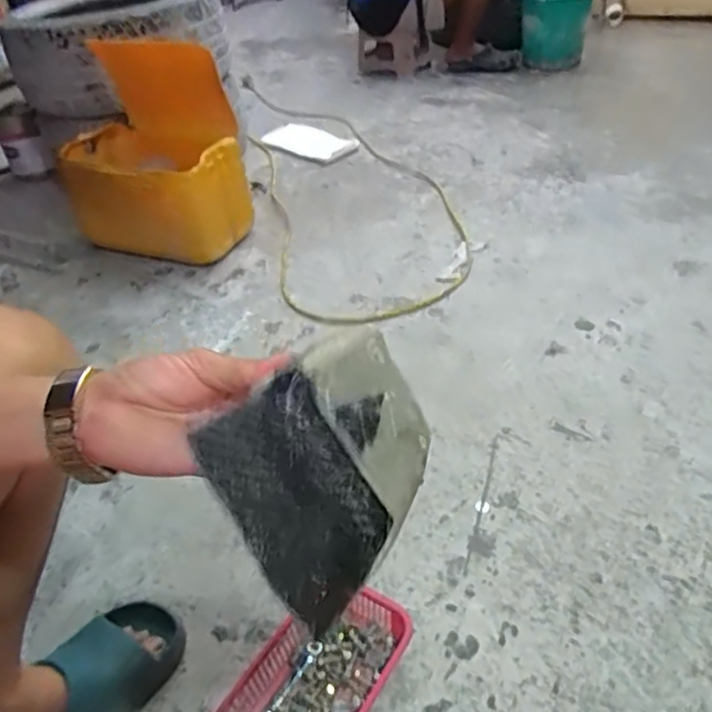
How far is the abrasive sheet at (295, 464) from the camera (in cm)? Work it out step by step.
Edges: (200, 425), (326, 632)
Real size ≈ 11.9 cm
Size in pixels = sqrt((326 - 200)^2 + (632 - 425)^2) = 242 px
Focal length ≈ 620 px
Distance from the camera = focal length * real size / size in pixels = 620 * 11.9 / 242 = 30.5 cm
